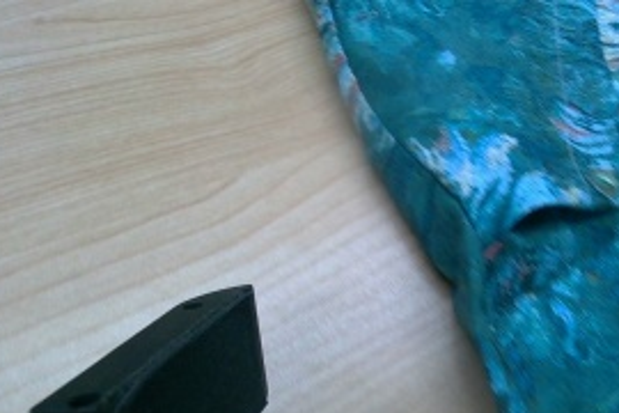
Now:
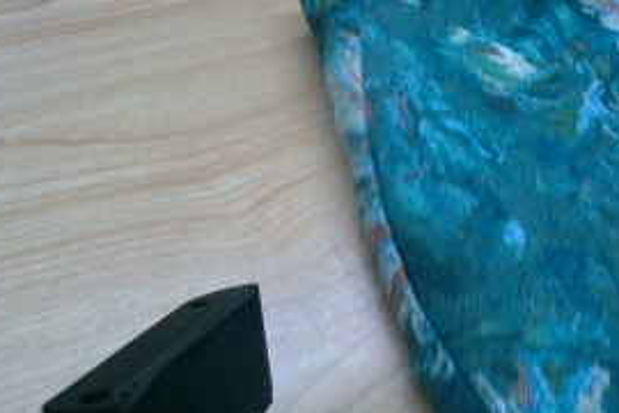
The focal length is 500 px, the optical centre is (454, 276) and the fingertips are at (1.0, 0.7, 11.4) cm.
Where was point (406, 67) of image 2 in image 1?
out of view
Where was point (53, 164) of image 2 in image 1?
[82, 34]
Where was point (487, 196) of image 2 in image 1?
[426, 35]
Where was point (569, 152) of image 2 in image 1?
[501, 13]
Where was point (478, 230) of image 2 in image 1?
[416, 55]
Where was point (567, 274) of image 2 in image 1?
[487, 80]
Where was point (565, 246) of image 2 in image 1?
[488, 65]
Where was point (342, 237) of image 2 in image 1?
[313, 81]
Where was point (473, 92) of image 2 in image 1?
out of view
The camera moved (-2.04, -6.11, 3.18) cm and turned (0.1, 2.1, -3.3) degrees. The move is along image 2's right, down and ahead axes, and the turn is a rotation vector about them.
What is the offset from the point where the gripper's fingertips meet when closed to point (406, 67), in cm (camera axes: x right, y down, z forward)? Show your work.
Match in image 1: out of view, so can't triangulate
Estimated depth ≈ 14.8 cm
Right of the camera = (x - centre x) × depth / focal length = (406 - 454) × 14.8 / 500 = -1.4 cm
Down from the camera = (y - centre y) × depth / focal length = (67 - 276) × 14.8 / 500 = -6.2 cm
Offset = (right, down, depth) - fingertips = (-1.4, -6.2, 14.8) - (1.0, 0.7, 11.4) = (-2.4, -6.9, 3.4) cm
Between the fingers? no
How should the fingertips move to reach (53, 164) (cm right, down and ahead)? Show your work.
Match in image 1: (82, 34)
Lens distortion: small
With the camera's turn undone = (82, 34) rotated by (-0.1, -2.1, 3.3) degrees = (68, 6)
Shift in y = 6 - 164 = -158 px
Pixels from centre = 6 - 276 = -270 px
Depth = (focal length × move down - pixels from centre × move ahead) / shift = (500 × (-6.11) - (-270) × 3.18) / (-158) = (-3055 - (-858.6)) / (-158) = -2196.4 / (-158) = 13.9 cm
Right of the camera ≈ -11.3 cm
Down from the camera ≈ -3.2 cm
Offset = (right, down, depth) - fingertips = (-11.3, -3.2, 13.9) - (1.0, 0.7, 11.4) = (-12.3, -3.9, 2.5) cm
Between the fingers? no
